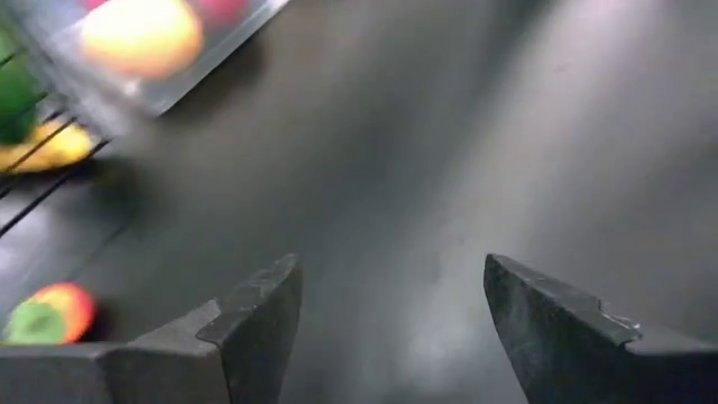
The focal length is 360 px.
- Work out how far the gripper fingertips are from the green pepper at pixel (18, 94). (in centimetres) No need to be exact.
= 23
